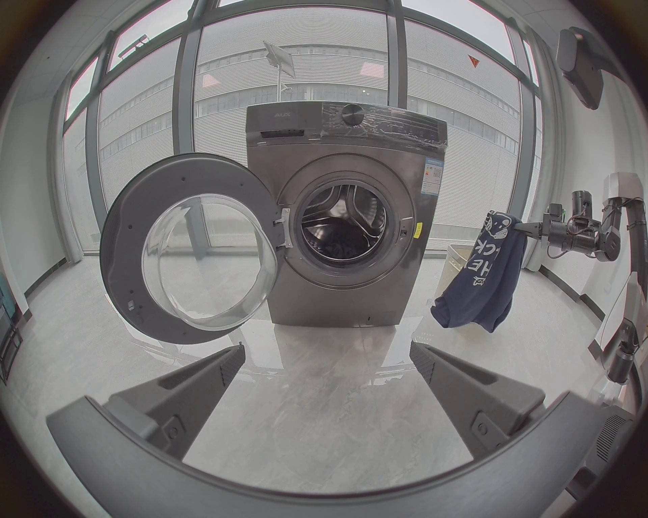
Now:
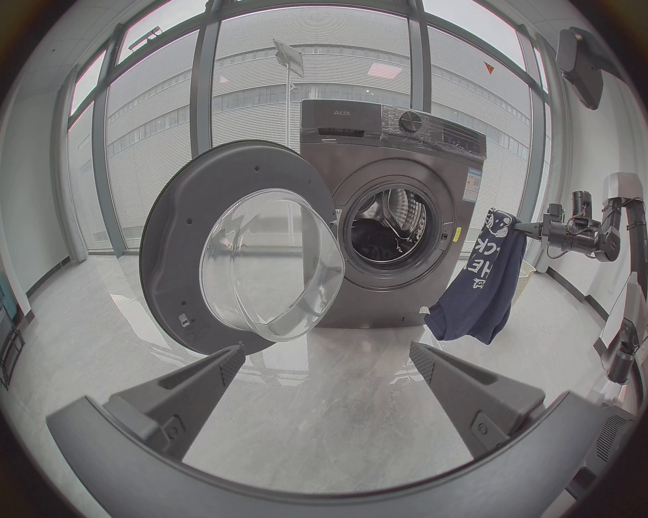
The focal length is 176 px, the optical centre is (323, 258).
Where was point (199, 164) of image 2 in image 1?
[140, 178]
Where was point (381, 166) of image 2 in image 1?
[326, 163]
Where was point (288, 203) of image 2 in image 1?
[221, 206]
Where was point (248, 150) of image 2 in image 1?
[176, 164]
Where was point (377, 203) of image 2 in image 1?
[343, 201]
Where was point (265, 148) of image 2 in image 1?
[192, 160]
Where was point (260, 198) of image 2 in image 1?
[189, 203]
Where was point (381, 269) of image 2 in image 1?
[339, 267]
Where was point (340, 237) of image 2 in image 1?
[291, 235]
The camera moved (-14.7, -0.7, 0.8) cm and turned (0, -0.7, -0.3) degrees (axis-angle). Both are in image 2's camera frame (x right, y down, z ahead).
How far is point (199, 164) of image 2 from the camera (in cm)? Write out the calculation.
Same point in image 1: (140, 178)
Lens distortion: too large to triangulate
Estimated depth ≈ 18.9 cm
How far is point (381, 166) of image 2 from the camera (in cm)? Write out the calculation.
Same point in image 1: (326, 163)
Lens distortion: too large to triangulate
Estimated depth ≈ 44.6 cm
